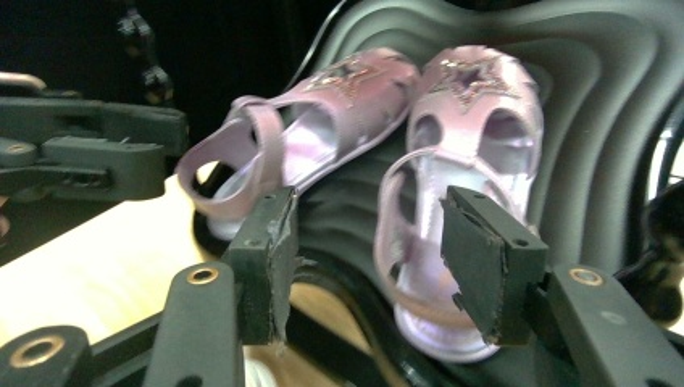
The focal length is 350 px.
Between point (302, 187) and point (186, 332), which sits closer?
point (186, 332)

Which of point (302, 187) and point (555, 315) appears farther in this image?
point (302, 187)

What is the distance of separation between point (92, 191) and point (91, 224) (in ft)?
1.233

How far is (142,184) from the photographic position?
0.145 meters

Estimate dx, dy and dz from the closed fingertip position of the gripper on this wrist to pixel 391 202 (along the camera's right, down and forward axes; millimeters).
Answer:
(14, -5, 46)

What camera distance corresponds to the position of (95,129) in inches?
7.23

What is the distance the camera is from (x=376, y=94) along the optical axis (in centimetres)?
21.8

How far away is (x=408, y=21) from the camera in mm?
293

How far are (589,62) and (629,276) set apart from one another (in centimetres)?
17.6

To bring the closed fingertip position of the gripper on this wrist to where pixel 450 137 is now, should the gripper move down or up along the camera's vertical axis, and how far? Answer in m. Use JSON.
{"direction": "up", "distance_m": 0.033}

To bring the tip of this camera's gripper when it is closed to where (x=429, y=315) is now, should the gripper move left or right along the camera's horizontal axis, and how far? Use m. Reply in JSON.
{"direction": "right", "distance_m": 0.024}

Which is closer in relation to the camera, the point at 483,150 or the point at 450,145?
the point at 450,145

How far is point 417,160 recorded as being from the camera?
0.206 metres

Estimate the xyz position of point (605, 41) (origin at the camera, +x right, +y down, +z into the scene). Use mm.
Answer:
(165, -95, 216)

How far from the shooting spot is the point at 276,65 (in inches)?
55.04

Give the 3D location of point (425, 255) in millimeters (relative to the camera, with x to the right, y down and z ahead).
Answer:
(43, 31, 179)

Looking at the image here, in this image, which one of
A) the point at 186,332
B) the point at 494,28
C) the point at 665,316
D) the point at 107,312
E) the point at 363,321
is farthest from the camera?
the point at 107,312

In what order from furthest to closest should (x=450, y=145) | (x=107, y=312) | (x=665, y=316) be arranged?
(x=107, y=312), (x=450, y=145), (x=665, y=316)

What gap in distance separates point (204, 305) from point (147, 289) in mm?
340

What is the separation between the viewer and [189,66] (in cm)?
111.0

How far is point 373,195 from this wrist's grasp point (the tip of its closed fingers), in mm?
113

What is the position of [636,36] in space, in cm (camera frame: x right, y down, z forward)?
(17.8, -9.5, 21.0)

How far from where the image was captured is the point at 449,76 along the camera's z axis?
19.0 cm

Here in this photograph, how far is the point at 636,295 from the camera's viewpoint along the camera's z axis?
0.299ft

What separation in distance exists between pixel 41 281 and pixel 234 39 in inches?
41.85

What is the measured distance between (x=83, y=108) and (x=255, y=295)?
0.164 meters

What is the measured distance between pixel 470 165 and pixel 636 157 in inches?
4.21
